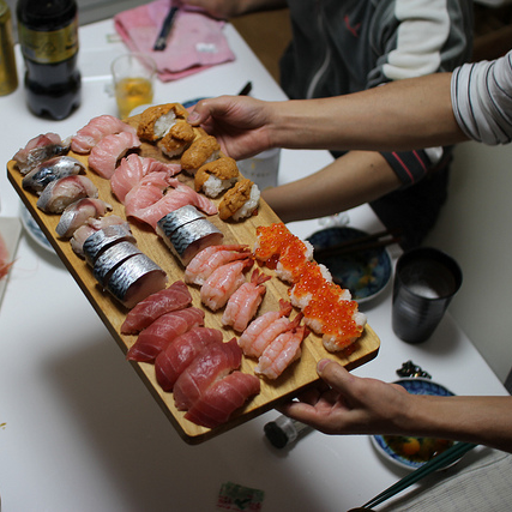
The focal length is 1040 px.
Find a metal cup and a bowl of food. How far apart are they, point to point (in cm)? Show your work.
Metal cup: at (422, 291), depth ≈ 145.9 cm
Bowl of food: at (413, 444), depth ≈ 134.6 cm
Gap across the image ≈ 19.9 cm
Depth gap = 145.9 - 134.6 = 11.3 cm
Total distance = sqrt(gap across the image^2 + depth gap^2) = sqrt(19.9^2 + 11.3^2) = 22.9 cm
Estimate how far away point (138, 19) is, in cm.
182.9
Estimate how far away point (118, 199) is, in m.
1.30
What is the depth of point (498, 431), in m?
1.18
